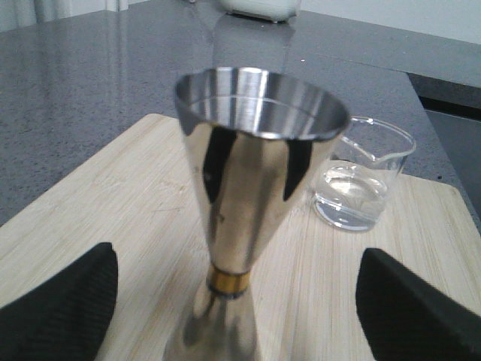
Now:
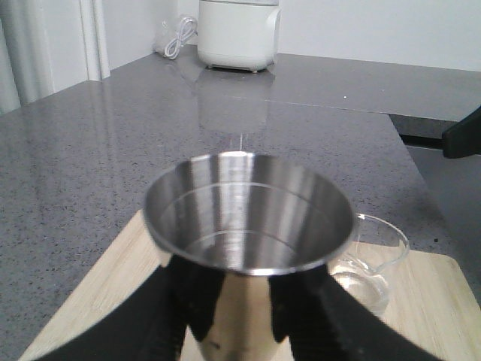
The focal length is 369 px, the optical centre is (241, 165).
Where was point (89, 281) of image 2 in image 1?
[93, 161]
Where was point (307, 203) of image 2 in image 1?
moved
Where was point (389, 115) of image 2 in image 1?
[407, 73]
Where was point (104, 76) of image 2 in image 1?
[122, 8]
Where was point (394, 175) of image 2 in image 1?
[406, 122]
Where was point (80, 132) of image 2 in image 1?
[93, 51]
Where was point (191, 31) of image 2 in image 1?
out of view
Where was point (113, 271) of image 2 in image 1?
[117, 157]
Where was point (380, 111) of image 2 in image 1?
[399, 69]
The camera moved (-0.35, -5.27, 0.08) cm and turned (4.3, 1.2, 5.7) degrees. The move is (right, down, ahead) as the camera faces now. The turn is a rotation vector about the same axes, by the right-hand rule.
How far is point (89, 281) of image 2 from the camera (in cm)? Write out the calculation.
In image 1: (93, 161)
Lens distortion: small
Without the rotation = (93, 161) rotated by (-4.3, -1.2, -5.7) degrees = (85, 204)
Disparity in y = 204 - 281 = -77 px
Pixels from centre = 204 - 165 = 39 px
Depth = (focal length × move down - pixels from centre × move ahead) / disparity = (369 × (-5.27) - 39 × 0.08) / (-77) = (-1944.63 - 3.12) / (-77) = -1947.75 / (-77) = 25.3 cm
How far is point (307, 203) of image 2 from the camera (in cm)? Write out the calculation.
In image 1: it moved, so can't triangulate
Estimated depth ≈ 10.6 cm
